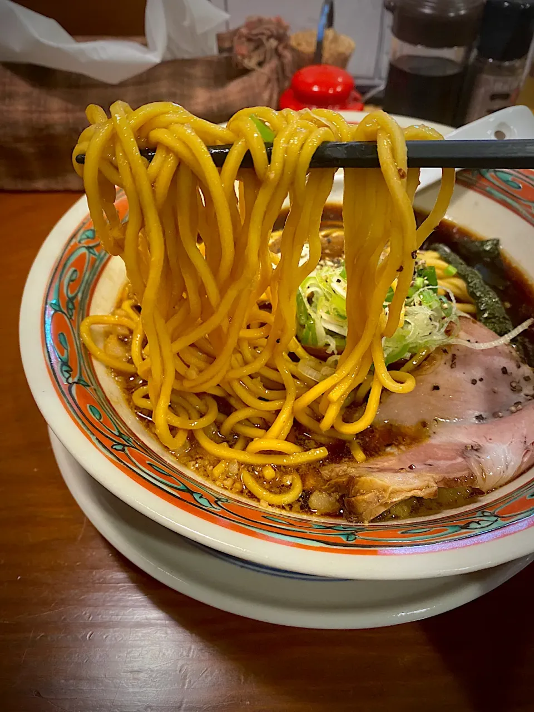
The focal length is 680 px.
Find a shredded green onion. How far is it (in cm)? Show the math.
Pixel: (395, 347)
Edge pixels: (297, 308), (456, 320)
Size in pixels = sqrt((456 - 297)^2 + (320 - 308)^2) = 159 px
Real size: about 7.6 cm
Distance = focal length * real size / size in pixels = 680 * 7.6 / 159 = 32.5 cm
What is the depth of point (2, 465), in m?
0.315
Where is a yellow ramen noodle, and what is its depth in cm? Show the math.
Pixel: (241, 277)
Edge pixels: (216, 127), (298, 494)
Size in pixels = sqrt((298 - 216)^2 + (494 - 127)^2) = 376 px
Real size: about 14.8 cm
Distance = focal length * real size / size in pixels = 680 * 14.8 / 376 = 26.8 cm
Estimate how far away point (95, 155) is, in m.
0.242
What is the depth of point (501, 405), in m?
0.326
